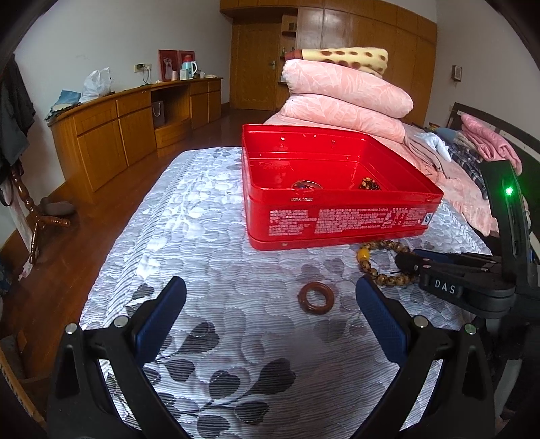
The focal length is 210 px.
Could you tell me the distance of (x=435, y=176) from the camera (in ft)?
2.234

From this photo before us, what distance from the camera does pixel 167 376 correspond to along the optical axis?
3.86 inches

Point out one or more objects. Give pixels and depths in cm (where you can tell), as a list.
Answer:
- brown ring (316, 298)
- wooden cabinet (118, 132): 108.0 cm
- red tin box (337, 220): 18.7 cm
- wooden bead bracelet (381, 266)

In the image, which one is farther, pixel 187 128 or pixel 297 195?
pixel 187 128

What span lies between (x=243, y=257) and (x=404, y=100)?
1.035m

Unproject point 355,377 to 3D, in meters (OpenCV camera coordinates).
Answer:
(0.059, 0.109, 0.106)

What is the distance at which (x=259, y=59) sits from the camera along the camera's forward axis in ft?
9.707

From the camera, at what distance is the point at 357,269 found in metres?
0.187

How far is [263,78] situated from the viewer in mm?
3182

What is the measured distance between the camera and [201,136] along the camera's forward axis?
200.3 centimetres

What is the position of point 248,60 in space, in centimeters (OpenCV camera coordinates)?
(-43.9, -302.1, 301.6)

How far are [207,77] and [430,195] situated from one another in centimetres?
275.1

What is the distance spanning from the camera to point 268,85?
3.250 m

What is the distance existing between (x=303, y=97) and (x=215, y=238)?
0.916m

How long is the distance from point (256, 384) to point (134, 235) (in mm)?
197

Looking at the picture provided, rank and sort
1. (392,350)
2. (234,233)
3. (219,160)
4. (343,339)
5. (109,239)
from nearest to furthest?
(392,350) < (343,339) < (234,233) < (219,160) < (109,239)

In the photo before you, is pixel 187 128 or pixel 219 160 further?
pixel 187 128

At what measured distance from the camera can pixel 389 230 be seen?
0.694 ft
